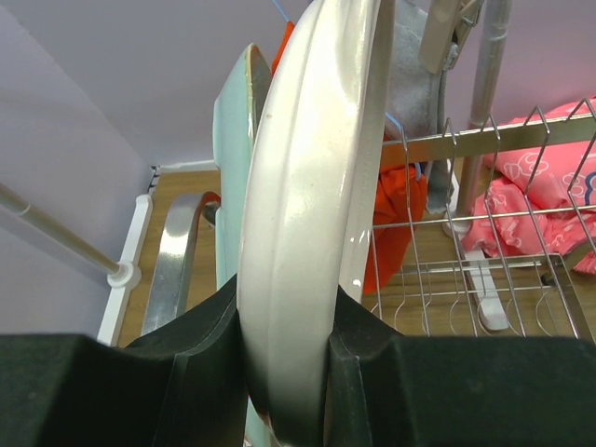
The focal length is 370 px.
Question: From where this photo was taken, how far away is the spot at pixel (133, 100) (m)?
Answer: 0.715 m

Question: What's the z-distance of the spot at pixel (278, 211) from the camera (m)?
Answer: 0.079 m

Question: I need the actual distance from the spot at pixel (442, 132) to the spot at pixel (159, 20), not the on-screen one. (in m)
Answer: 0.509 m

Question: What depth would a depth sensor at the camera report for the spot at pixel (284, 216) (m)?
Answer: 0.079 m

